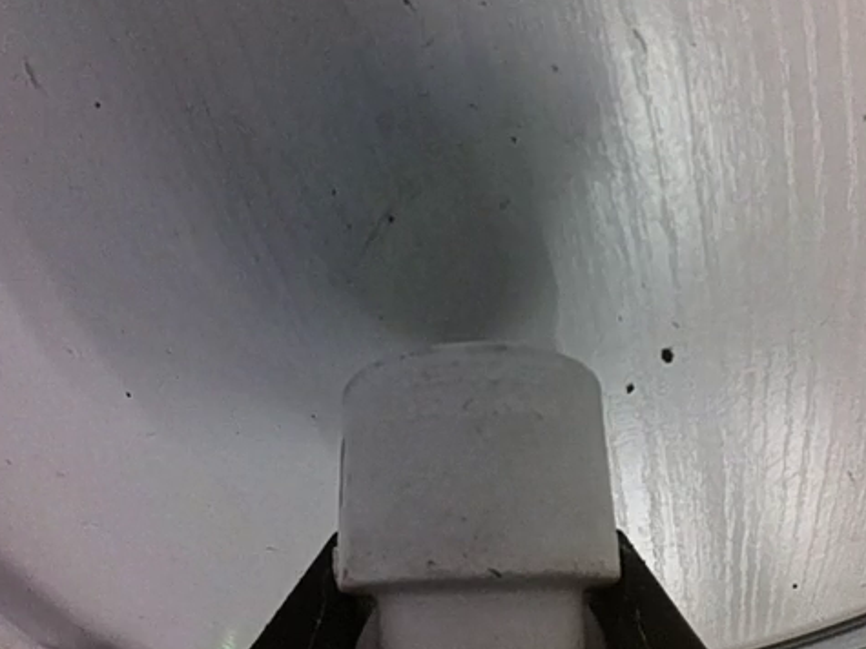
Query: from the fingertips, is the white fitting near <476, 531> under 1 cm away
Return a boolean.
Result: false
